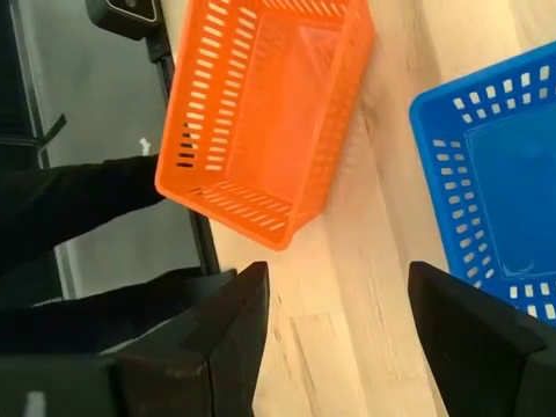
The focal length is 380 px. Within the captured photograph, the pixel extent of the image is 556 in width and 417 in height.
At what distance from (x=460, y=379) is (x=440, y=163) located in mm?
118

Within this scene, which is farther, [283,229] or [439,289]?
[283,229]

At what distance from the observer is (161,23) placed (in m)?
0.33

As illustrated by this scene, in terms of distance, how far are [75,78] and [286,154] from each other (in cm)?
184.2

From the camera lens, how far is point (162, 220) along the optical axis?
138.8 cm

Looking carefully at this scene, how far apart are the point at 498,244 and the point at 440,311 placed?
14.2 cm

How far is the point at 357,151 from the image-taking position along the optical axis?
0.792 ft

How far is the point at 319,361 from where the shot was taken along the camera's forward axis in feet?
0.88

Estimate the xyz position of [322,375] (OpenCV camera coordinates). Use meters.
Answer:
(0.033, 0.120, 0.267)

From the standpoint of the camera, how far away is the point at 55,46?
184.5 centimetres

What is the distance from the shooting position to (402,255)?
0.23 metres

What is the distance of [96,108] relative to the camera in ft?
5.58

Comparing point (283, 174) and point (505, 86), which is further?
point (283, 174)

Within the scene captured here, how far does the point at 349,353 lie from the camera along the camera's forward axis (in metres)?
0.25

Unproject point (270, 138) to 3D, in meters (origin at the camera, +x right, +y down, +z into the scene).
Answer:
(-0.005, -0.051, 0.278)

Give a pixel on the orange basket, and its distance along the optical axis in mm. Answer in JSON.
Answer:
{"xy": [271, 110], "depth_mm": 276}

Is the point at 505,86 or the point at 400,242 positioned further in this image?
the point at 400,242

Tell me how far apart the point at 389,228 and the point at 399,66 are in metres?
0.10
